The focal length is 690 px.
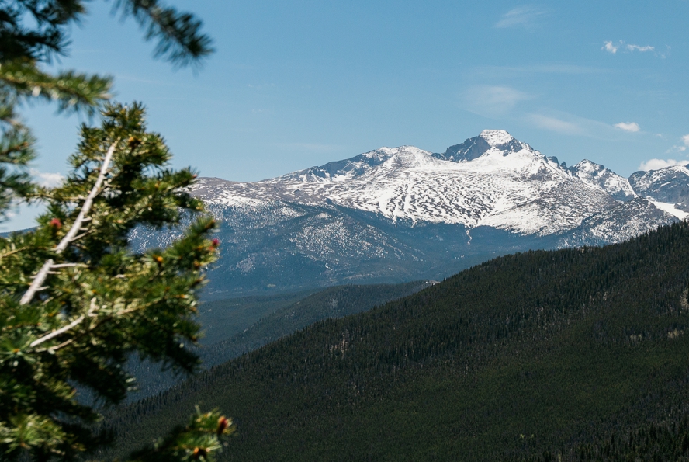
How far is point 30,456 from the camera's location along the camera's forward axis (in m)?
4.64

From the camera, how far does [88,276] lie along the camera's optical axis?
4.19 m

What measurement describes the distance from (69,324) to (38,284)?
55cm

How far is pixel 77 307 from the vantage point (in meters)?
4.16

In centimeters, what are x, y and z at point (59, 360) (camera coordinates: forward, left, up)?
(426, 146, -65)

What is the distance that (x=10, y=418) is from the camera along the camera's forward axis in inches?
166

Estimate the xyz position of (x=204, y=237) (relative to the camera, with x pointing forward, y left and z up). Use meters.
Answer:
(4.57, 0.80, 0.00)

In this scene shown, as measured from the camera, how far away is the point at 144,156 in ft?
17.1

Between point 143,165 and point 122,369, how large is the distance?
4.53 ft

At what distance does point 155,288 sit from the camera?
13.3 ft

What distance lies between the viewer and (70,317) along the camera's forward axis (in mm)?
4189

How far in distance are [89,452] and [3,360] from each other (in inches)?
41.1

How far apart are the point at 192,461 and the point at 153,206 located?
1879 mm

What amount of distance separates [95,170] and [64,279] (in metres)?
1.06

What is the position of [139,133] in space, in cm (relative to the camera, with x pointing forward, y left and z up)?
(518, 136, 73)

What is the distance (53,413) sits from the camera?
478 cm

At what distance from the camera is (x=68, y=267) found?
4447 millimetres
